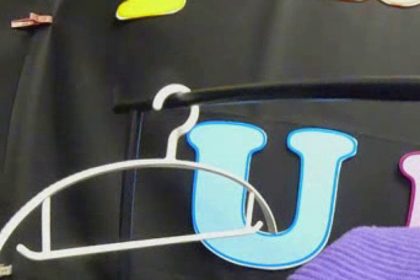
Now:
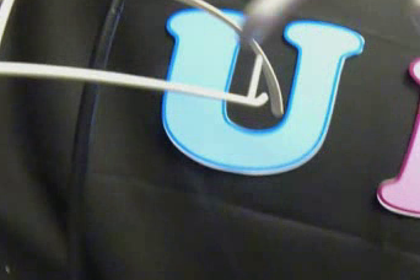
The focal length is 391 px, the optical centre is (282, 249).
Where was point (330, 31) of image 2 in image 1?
[327, 136]
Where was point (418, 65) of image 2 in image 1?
[407, 160]
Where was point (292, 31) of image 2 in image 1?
[294, 139]
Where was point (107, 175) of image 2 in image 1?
[151, 267]
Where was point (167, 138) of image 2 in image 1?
[198, 237]
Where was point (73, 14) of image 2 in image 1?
[104, 121]
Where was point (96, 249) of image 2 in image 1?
out of view
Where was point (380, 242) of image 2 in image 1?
out of view
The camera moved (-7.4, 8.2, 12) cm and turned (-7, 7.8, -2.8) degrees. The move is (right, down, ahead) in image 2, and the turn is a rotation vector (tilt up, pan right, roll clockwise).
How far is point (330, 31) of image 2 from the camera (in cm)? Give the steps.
Match in image 1: (327, 136)
Lens distortion: too large to triangulate
Estimated depth ≈ 53.1 cm
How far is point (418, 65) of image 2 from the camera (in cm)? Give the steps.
Match in image 1: (407, 160)
Lens distortion: too large to triangulate
Estimated depth ≈ 53.7 cm
